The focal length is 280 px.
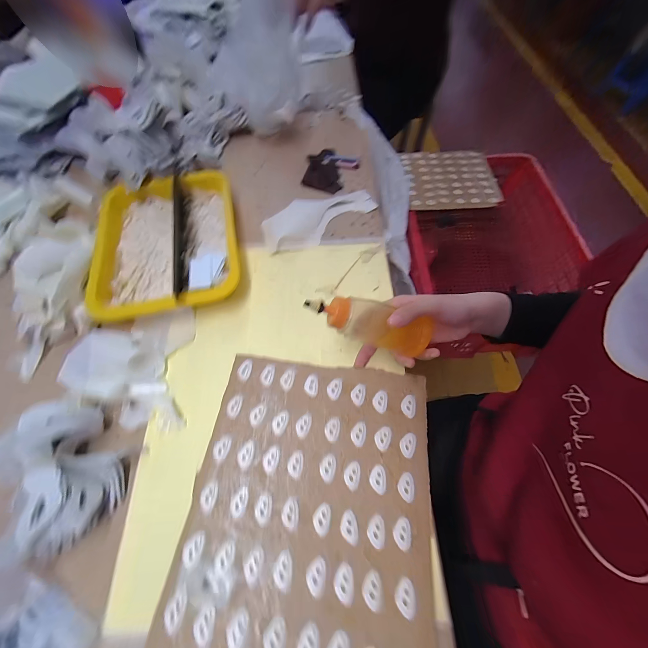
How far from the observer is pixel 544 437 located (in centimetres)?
27.5

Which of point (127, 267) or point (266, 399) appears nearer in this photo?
point (266, 399)

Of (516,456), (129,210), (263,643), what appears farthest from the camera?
(129,210)

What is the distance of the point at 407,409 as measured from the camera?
1.067 feet

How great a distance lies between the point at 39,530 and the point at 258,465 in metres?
0.192

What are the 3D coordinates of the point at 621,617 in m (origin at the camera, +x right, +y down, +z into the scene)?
(0.186, 0.184, 0.172)

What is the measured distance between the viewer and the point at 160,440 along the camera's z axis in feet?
1.040

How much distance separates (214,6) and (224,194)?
115.5cm

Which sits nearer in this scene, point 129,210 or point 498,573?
point 498,573

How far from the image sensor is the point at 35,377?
1.115ft

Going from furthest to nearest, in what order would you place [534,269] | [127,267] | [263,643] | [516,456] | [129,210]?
[534,269], [129,210], [127,267], [516,456], [263,643]

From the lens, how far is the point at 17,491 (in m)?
0.254

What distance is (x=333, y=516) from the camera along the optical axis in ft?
0.903

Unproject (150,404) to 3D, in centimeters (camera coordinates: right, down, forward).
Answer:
(-20.9, 9.7, 33.2)

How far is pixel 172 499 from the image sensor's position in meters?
0.294

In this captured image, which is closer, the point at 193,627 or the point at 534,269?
the point at 193,627

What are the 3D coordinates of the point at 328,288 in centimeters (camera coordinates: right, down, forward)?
(0.6, -5.3, 40.8)

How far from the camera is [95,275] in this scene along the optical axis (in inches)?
14.51

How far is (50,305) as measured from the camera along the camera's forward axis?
365 mm

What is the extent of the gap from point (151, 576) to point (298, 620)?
14.5 centimetres

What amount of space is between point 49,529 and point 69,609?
78mm

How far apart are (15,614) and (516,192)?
50.72 inches

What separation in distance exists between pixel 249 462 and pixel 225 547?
0.237ft
